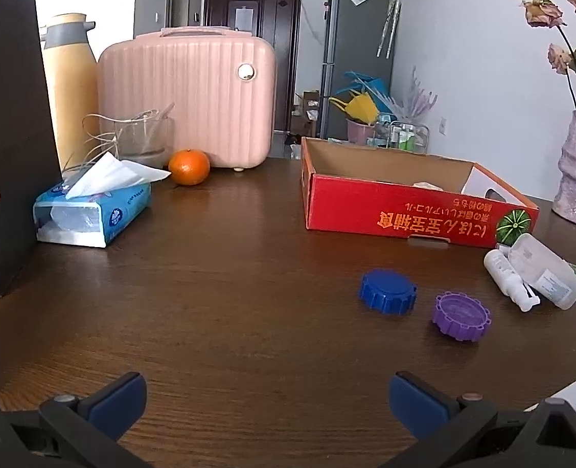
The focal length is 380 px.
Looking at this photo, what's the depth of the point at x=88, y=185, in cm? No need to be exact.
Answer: Roughly 37 cm
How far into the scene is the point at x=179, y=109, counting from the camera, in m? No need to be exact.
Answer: Roughly 0.60 m
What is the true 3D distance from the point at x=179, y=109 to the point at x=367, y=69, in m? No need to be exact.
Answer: Roughly 2.78 m
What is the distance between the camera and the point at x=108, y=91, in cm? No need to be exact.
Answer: Roughly 57 cm
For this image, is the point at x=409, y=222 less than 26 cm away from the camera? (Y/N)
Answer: N
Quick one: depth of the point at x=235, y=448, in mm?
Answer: Roughly 196 mm
